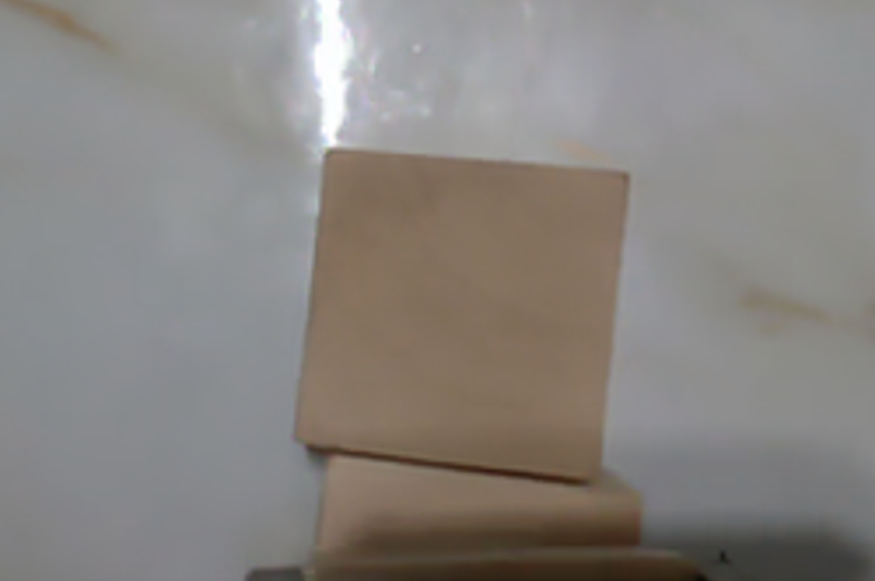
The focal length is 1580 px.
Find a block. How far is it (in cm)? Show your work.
Pixel: (470, 246)
Endpoints: (446, 464), (476, 161)
Size in pixels = √((476 − 446)² + (464 − 161)²) = 304 px
True size ≈ 4.8 cm
Depth = focal length × true size ÷ size in pixels = 1580 × 4.8 ÷ 304 = 24.9 cm
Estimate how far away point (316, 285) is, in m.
0.25
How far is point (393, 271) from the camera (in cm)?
25.0
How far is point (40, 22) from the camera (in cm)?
30.9
